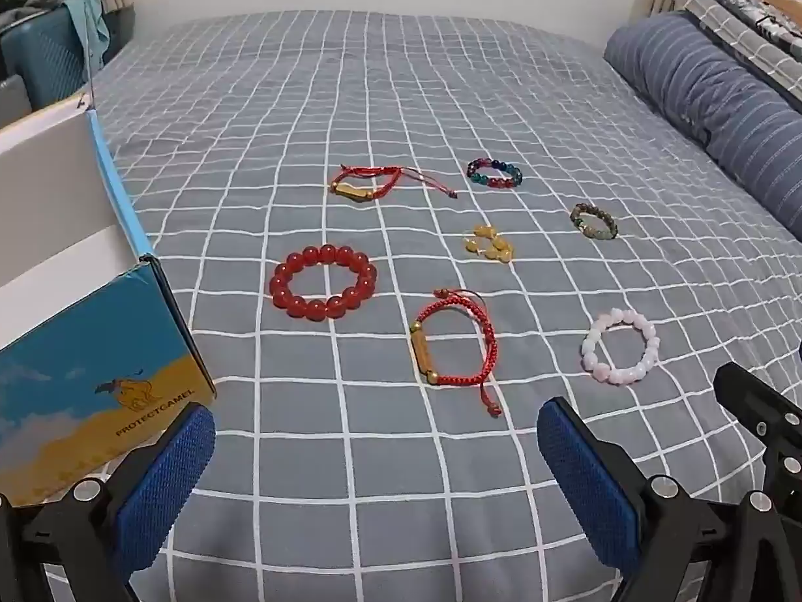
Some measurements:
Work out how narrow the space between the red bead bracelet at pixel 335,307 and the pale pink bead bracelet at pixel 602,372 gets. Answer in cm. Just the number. 16
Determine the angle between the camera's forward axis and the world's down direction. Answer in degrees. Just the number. 44
